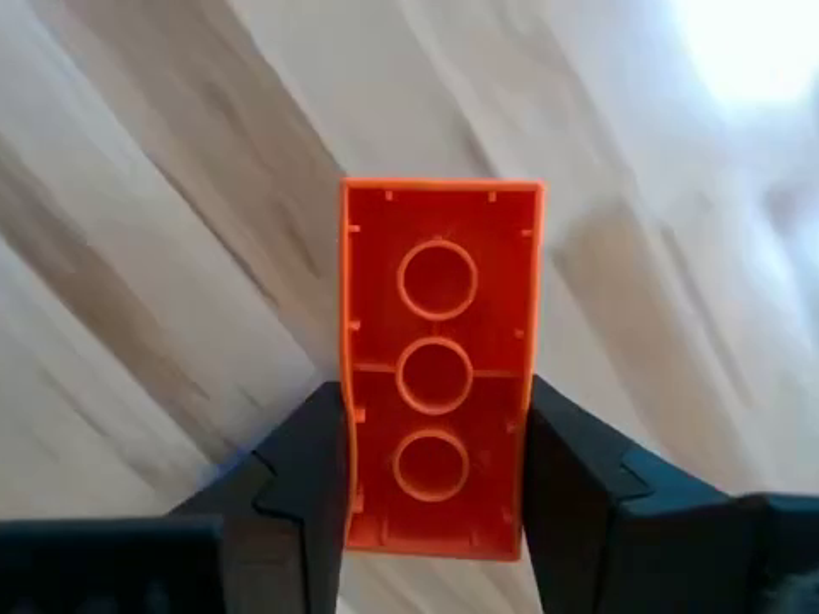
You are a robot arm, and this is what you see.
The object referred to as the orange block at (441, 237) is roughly 62 millimetres long.
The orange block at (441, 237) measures 30 millimetres across.
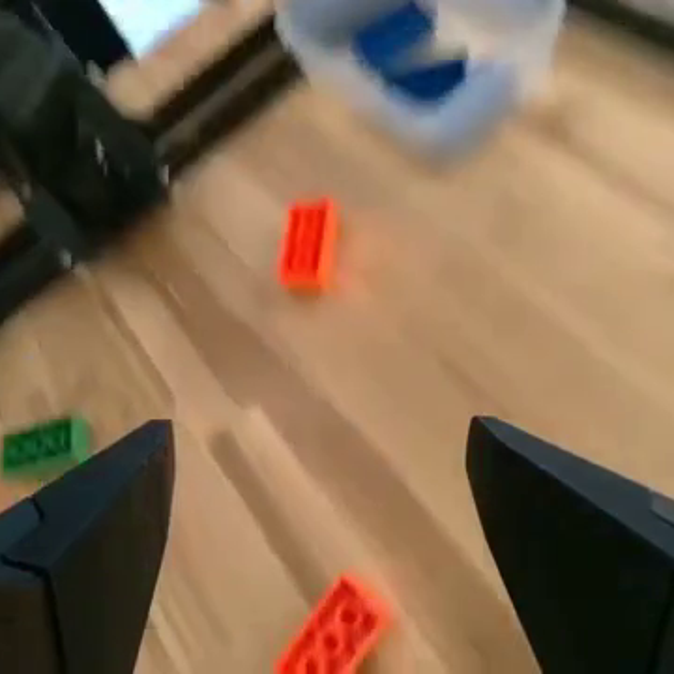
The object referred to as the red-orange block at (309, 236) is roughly 69 millimetres long.
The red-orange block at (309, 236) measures 37 millimetres across.
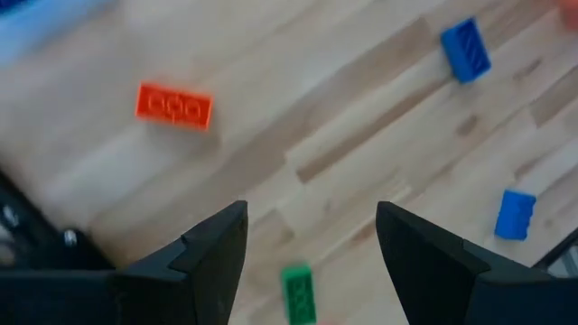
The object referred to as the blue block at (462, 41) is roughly 66 millimetres long.
